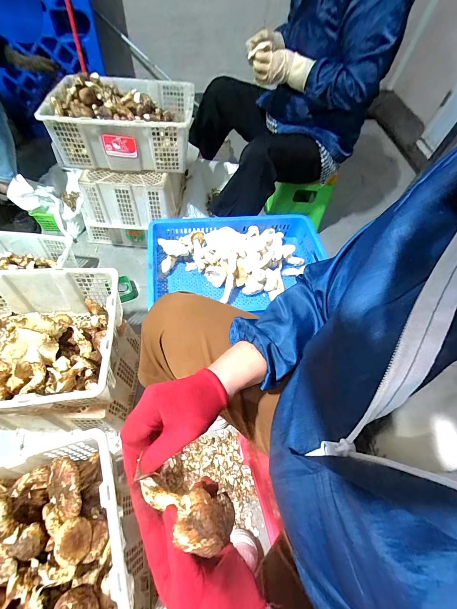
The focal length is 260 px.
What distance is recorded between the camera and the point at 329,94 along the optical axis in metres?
0.837

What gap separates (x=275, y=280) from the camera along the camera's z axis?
90.1cm

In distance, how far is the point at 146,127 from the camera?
826mm

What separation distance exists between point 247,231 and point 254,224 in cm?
3.8

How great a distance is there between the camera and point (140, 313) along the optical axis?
3.284ft

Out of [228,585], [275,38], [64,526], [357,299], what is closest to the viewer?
[357,299]

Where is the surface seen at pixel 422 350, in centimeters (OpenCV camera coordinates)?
(9.2, 2.3, 12.9)

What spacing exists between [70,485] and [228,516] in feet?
1.141

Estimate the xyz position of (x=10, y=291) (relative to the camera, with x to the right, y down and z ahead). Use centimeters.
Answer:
(-63.2, -3.3, 70.5)

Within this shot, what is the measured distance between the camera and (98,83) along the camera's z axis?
35.78 inches

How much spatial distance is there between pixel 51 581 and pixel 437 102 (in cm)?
290.4

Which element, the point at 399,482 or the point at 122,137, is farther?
the point at 122,137

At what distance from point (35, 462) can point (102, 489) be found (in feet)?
0.499

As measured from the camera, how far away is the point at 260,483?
674 millimetres

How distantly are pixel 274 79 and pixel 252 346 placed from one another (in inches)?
36.23

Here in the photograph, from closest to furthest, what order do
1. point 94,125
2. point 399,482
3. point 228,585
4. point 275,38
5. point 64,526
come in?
point 399,482
point 228,585
point 64,526
point 94,125
point 275,38

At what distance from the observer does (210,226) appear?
954mm

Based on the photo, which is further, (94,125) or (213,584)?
(94,125)

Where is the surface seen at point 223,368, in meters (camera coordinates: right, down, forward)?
(-0.008, 0.080, 0.309)

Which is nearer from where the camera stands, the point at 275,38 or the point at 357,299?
the point at 357,299

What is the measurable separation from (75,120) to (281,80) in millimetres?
659

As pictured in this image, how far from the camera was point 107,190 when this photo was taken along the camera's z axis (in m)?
0.917

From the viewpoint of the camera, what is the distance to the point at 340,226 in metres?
1.379
